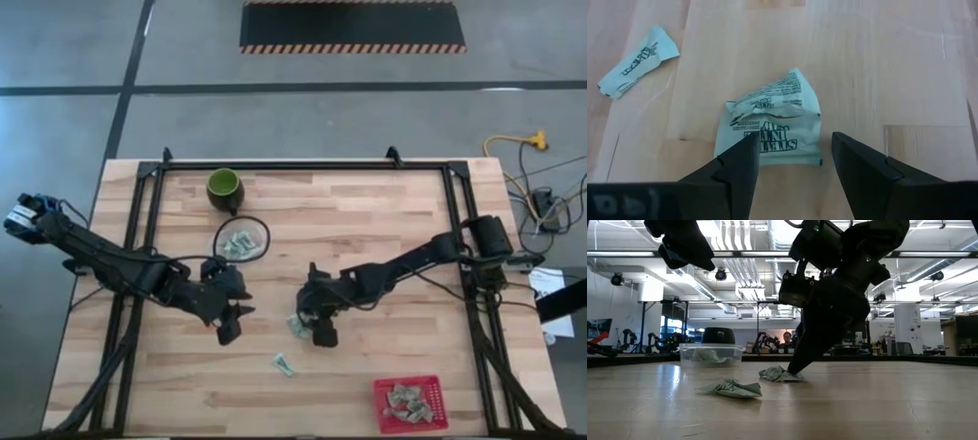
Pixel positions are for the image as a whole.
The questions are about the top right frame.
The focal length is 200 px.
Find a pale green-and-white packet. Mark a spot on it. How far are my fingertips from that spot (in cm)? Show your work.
Where the fingertips would meet: at (800, 142), depth ≈ 10.9 cm
Pale green-and-white packet: at (770, 126), depth ≈ 10.9 cm
Forward = object depth - fingertip depth = 10.9 - 10.9 = 0.0 cm
Right of the fingertips ≈ -1.6 cm
Down from the fingertips ≈ -0.9 cm
Straight-line distance = √(forward² + right² + down²) = √(0.0² + (-1.6)² + (-0.9)²) = 1.8 cm
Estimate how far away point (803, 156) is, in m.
0.104
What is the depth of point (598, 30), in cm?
15.4
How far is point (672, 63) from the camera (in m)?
0.136
